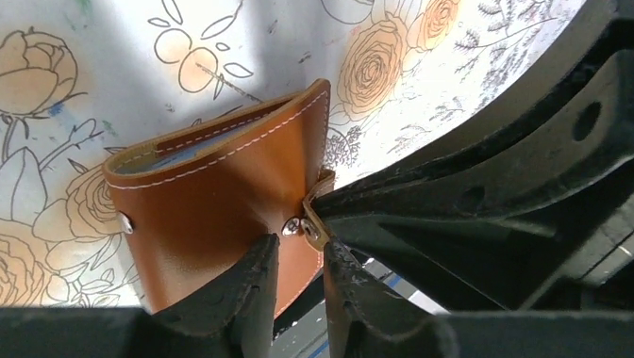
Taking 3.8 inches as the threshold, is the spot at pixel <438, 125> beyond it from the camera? Yes
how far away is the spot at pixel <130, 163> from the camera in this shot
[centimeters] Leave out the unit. 10.5
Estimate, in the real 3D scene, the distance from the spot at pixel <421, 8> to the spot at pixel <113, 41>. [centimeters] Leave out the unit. 12.0
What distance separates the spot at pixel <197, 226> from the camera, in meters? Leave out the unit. 0.117
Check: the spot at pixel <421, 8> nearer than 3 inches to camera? No
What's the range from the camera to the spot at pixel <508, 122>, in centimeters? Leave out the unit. 10.5
